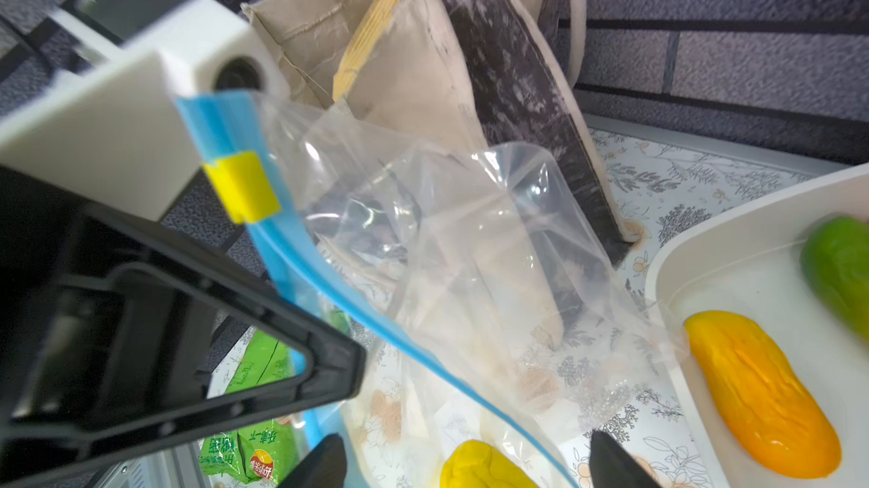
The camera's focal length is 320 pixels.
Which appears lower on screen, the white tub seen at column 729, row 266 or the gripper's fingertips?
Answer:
the gripper's fingertips
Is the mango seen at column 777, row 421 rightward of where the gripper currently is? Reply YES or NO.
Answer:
YES
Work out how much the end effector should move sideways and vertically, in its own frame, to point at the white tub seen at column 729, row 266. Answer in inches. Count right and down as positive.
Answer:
10.1, 1.9
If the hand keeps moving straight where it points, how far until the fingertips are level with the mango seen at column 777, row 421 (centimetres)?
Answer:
9.5
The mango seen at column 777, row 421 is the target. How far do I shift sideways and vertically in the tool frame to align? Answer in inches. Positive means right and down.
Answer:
8.6, 4.0
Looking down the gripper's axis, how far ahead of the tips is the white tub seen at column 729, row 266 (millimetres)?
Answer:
217
